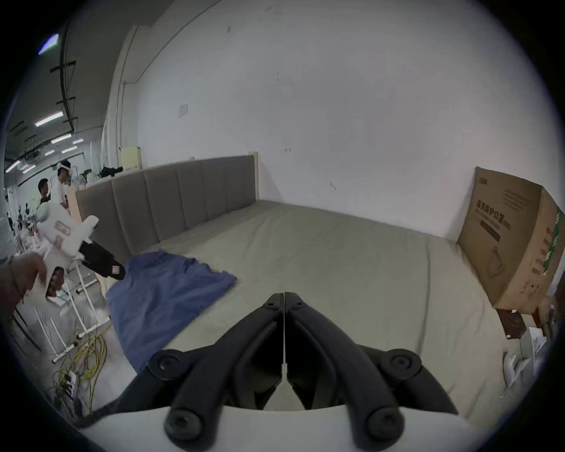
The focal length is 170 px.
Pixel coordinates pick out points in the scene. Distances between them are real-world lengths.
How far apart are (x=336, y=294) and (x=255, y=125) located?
3.909ft

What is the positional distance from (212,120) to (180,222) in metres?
1.072

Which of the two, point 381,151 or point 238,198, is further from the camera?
point 238,198

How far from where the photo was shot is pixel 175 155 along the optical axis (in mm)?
1671

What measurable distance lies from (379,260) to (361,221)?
40.1 cm

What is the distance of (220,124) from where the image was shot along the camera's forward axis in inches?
48.17

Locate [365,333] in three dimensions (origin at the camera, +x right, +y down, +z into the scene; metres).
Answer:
(0.190, 0.245, 0.300)

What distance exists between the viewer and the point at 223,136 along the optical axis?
1.256m

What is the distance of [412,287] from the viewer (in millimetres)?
410

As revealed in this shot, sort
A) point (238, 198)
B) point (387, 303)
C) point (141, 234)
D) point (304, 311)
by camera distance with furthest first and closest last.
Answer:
1. point (238, 198)
2. point (141, 234)
3. point (387, 303)
4. point (304, 311)

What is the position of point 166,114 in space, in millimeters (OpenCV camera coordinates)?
(-1543, -1488, 1531)

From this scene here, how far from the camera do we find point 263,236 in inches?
29.00

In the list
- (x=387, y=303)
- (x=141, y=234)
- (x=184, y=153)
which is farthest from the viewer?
(x=184, y=153)

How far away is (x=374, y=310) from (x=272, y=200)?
1044 mm

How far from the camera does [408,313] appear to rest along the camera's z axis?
1.068ft

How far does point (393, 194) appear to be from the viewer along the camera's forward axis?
0.831 metres

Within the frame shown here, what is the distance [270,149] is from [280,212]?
1.545ft

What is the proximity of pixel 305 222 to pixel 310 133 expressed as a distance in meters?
0.566

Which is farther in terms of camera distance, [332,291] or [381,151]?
[381,151]

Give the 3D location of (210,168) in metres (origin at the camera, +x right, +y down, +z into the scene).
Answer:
(-0.406, -0.325, 0.852)

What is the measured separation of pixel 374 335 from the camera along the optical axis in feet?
0.960

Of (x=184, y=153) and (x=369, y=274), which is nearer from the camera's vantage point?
(x=369, y=274)

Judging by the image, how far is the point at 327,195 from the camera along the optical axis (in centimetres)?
103.9
